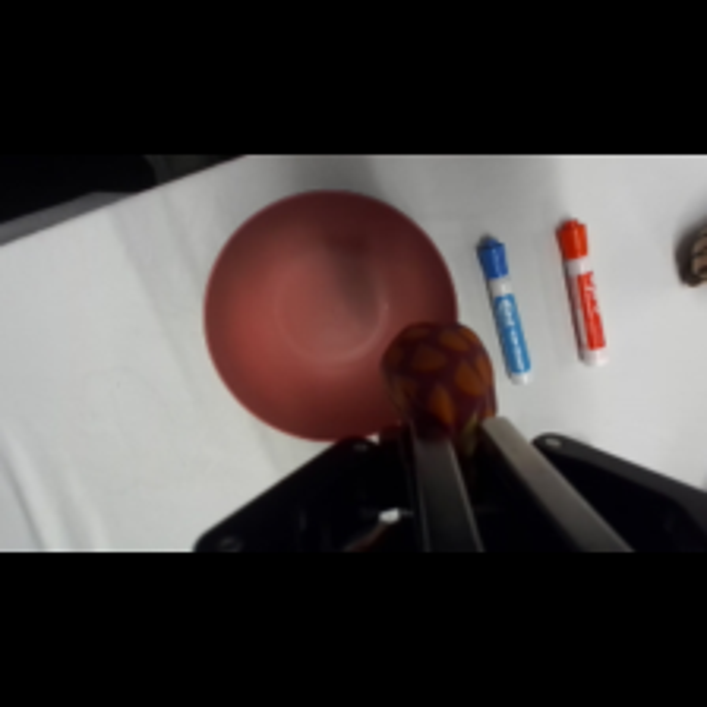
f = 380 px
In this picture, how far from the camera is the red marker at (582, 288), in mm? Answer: 303mm
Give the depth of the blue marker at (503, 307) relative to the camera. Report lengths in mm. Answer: 305mm
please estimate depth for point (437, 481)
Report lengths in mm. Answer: 88mm
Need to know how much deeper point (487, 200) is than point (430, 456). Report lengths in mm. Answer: 198mm
